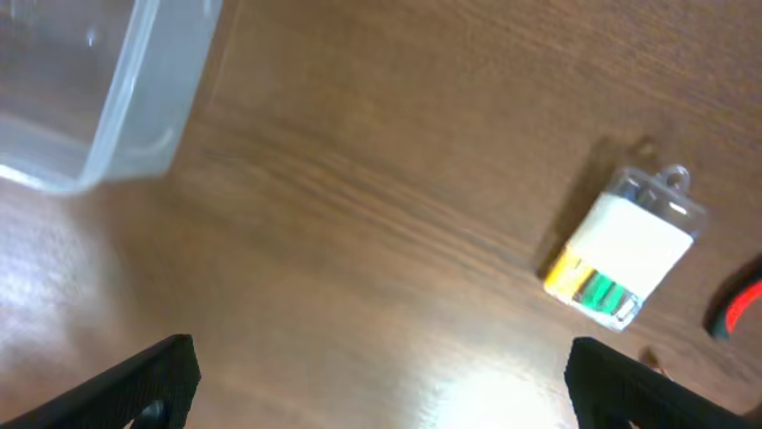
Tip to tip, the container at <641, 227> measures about 14.1 cm.
